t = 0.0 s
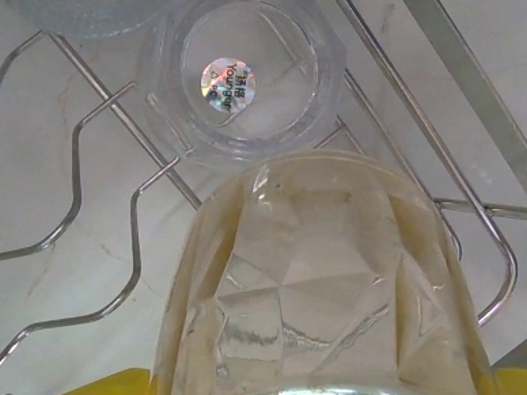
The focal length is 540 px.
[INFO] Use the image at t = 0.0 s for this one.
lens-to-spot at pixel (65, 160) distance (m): 0.222
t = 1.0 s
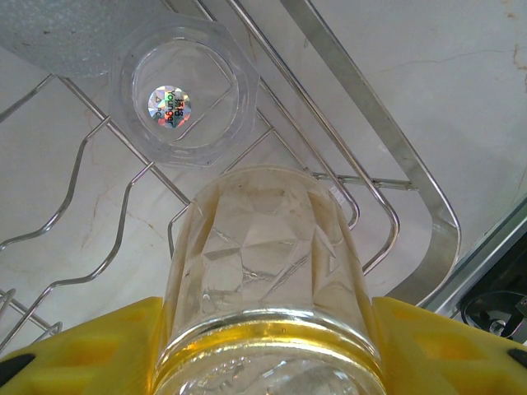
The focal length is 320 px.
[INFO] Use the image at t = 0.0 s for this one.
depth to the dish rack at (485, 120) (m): 0.237
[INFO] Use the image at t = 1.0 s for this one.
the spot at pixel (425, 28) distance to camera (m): 0.205
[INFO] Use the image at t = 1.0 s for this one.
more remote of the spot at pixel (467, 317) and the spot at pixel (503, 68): spot at pixel (467, 317)
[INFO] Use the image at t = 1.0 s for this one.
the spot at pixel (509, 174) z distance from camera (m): 0.241
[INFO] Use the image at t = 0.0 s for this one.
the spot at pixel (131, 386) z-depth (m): 0.087
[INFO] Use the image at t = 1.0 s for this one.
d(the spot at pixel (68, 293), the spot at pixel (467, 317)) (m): 0.297
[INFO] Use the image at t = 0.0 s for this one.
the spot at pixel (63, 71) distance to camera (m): 0.216
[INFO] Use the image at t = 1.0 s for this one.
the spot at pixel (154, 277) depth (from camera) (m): 0.214
